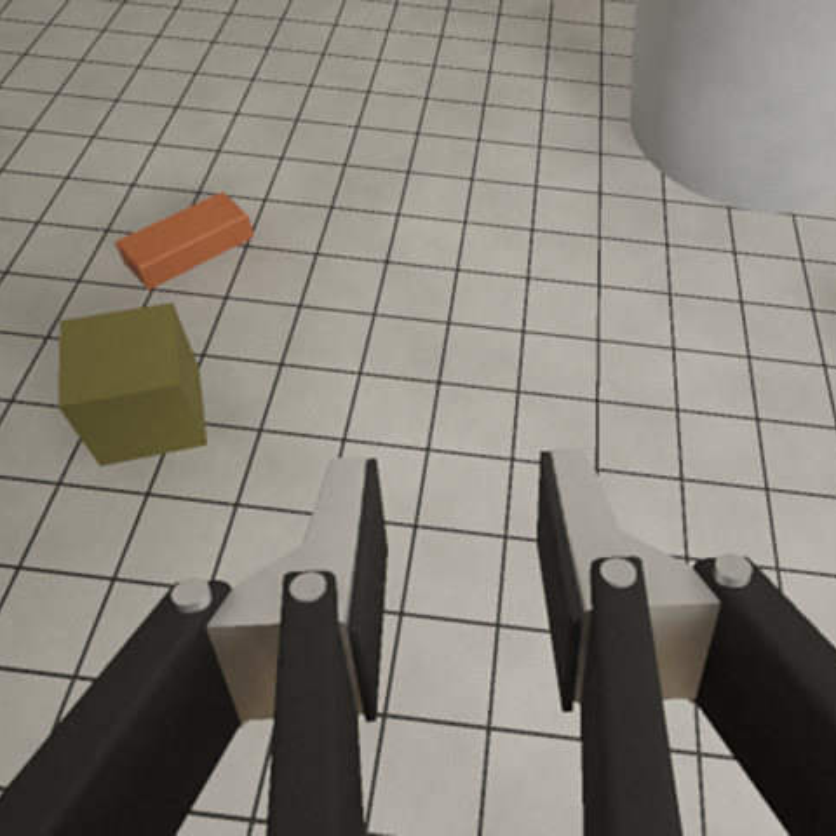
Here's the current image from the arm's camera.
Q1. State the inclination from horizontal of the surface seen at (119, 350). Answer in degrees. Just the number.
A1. 0

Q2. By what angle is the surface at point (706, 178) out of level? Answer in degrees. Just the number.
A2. 77

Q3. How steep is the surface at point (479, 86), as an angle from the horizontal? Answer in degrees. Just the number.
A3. 0

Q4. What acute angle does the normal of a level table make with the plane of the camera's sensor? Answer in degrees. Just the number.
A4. 56

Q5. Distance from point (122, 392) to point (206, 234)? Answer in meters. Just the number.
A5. 0.110

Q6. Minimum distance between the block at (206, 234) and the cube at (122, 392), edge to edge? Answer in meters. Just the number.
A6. 0.049

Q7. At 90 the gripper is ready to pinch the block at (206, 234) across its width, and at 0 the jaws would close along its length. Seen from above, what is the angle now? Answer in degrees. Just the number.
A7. 40

